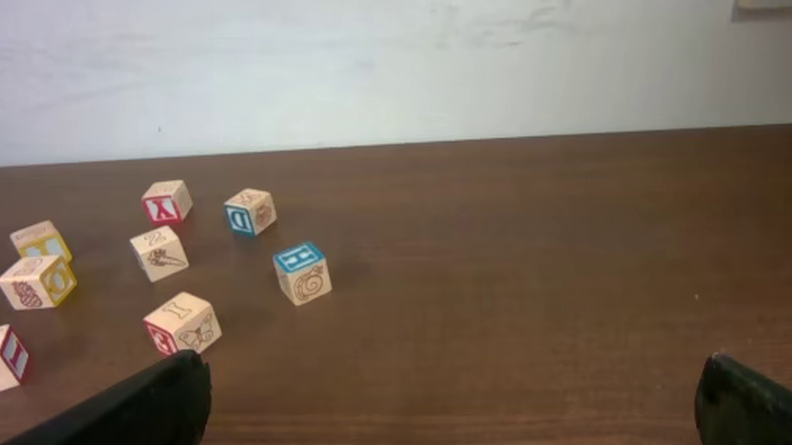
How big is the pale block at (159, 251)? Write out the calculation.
Real size ≈ 3.8 cm
Edges: (151, 232), (169, 275)
Apparent size = √((169 - 151)² + (275 - 232)²) = 47 px
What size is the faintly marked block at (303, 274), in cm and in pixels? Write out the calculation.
Real size ≈ 4.1 cm
Edges: (292, 247), (313, 298)
Apparent size = √((313 - 292)² + (298 - 247)²) = 55 px
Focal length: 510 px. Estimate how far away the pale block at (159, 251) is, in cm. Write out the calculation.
Depth = focal length · real size / apparent size = 510 · 3.8 / 47 = 41.2 cm
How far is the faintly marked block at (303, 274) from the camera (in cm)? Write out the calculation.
Depth = focal length · real size / apparent size = 510 · 4.1 / 55 = 38.0 cm
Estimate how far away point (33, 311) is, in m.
0.385
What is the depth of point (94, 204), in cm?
53.2
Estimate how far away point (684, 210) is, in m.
0.462
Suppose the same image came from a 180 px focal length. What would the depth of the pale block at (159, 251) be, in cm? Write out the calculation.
Depth = focal length · real size / apparent size = 180 · 3.8 / 47 = 14.6 cm
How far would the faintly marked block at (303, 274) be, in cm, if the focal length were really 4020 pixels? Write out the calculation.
Depth = focal length · real size / apparent size = 4020 · 4.1 / 55 = 299.7 cm
